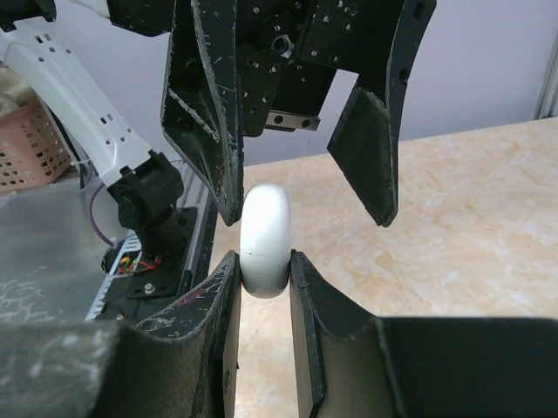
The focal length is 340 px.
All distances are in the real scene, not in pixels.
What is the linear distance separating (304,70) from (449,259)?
338 millimetres

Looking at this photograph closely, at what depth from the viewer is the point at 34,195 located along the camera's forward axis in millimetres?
751

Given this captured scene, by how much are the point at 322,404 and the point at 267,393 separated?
0.30m

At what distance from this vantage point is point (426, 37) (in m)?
0.65

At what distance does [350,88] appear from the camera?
0.70 meters

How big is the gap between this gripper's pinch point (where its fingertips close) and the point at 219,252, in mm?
376

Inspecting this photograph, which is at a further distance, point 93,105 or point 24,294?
point 24,294

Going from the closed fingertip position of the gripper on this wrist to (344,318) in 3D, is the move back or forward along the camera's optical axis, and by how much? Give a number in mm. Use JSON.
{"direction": "back", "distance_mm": 72}

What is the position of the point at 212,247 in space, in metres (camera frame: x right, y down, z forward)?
(-0.102, 0.055, 0.525)

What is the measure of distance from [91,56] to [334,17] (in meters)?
0.65

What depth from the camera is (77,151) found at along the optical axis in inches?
28.71

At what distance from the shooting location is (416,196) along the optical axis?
548 mm

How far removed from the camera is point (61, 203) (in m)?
0.70

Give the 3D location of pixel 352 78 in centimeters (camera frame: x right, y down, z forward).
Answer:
(15.0, -27.0, 69.1)

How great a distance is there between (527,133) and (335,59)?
645 mm

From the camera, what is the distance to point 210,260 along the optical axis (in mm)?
502

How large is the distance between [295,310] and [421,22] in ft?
0.53

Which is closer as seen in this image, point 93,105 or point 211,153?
point 211,153

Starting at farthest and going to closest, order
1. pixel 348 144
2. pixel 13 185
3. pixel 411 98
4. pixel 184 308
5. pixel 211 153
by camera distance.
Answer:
pixel 13 185 → pixel 411 98 → pixel 348 144 → pixel 211 153 → pixel 184 308

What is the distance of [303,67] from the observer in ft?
0.66

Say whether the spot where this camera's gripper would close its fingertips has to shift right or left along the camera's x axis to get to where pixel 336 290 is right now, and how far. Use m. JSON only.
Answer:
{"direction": "right", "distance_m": 0.020}

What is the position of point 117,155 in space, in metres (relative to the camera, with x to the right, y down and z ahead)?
(-0.197, -0.069, 0.414)

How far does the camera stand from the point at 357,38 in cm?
18.7

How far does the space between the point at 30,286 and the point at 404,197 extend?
1.952ft

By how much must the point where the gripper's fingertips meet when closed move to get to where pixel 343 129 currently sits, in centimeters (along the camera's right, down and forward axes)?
(4.3, -7.1, 6.2)

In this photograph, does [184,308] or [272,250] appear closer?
[184,308]

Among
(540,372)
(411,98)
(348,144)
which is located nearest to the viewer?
(540,372)
